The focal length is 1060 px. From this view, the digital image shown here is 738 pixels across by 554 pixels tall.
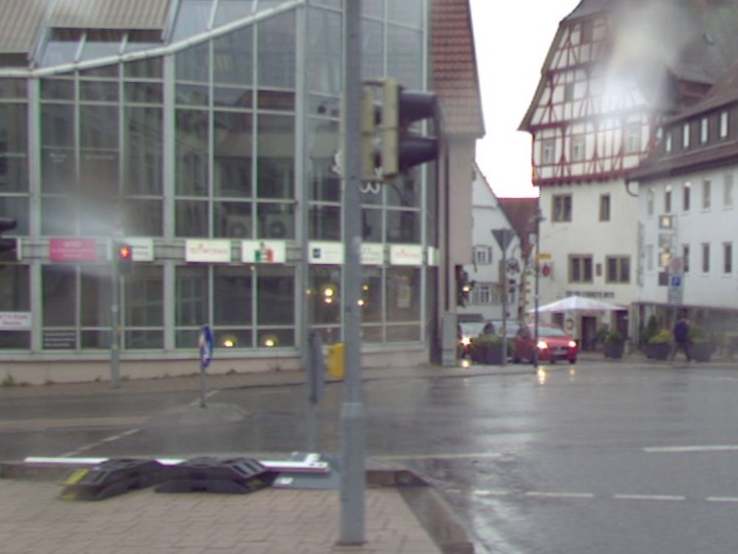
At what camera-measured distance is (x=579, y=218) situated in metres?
62.1

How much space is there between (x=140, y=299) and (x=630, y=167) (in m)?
40.1

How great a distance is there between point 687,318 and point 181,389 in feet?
72.4

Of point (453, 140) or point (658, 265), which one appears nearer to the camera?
point (453, 140)

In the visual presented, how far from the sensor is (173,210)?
23.0 m

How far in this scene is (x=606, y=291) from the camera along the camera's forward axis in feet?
197

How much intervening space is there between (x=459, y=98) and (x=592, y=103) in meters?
32.2

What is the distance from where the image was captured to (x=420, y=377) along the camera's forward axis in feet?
79.2

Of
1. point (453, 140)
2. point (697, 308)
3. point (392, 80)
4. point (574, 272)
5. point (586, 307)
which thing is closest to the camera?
point (392, 80)

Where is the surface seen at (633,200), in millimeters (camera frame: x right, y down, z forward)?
(14757, -4125, 57971)

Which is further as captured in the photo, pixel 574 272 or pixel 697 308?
pixel 574 272

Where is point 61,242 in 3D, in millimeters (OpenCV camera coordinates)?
(-6201, -677, 22880)

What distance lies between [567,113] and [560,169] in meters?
3.24

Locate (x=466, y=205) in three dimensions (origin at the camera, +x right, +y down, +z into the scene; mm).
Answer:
(2807, -1946, 29725)

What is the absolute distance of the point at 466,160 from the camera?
29.7 metres

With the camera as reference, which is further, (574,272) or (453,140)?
(574,272)

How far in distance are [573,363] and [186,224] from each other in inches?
707

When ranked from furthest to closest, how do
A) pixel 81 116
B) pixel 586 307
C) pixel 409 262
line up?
pixel 586 307 → pixel 409 262 → pixel 81 116

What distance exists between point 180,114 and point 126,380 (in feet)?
18.1

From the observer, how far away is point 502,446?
36.1ft

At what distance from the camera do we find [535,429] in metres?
12.6

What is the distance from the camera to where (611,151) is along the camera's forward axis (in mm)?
59224

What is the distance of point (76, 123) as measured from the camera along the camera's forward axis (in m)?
22.9
